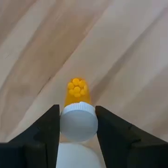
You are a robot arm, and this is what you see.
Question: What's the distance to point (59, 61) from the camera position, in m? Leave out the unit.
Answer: 0.179

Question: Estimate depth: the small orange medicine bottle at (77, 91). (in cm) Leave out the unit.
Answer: 13.5

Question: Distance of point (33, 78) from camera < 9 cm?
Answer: no

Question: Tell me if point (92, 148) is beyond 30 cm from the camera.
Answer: no

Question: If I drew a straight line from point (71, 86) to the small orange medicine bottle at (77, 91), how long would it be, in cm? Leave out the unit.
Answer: 0.9

